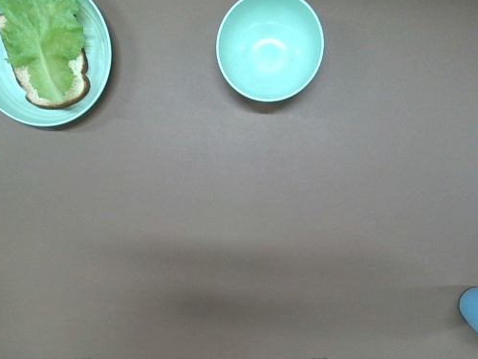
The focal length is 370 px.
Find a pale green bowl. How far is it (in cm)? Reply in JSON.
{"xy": [271, 40], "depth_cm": 49.9}
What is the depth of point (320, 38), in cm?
45.9
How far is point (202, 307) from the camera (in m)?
0.575
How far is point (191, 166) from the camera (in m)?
0.542
